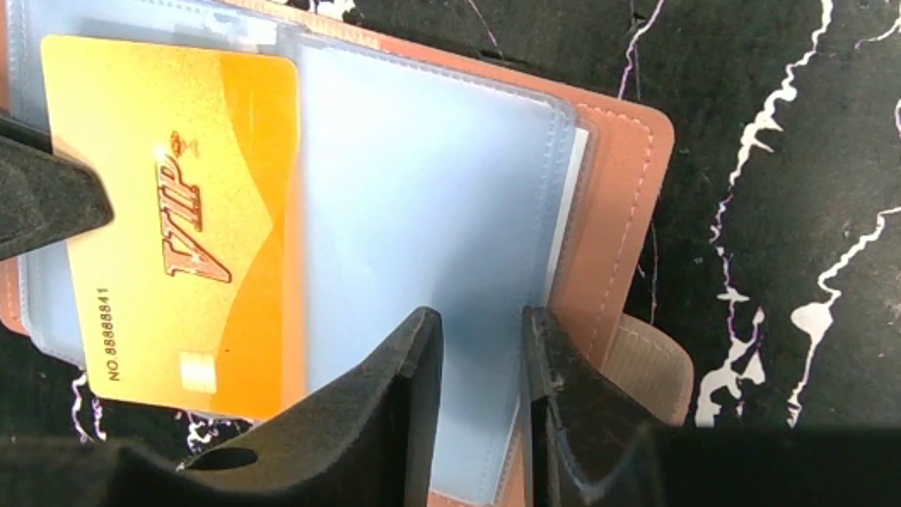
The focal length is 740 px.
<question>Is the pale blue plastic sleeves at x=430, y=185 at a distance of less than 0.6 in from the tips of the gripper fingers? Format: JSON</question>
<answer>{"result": false}</answer>
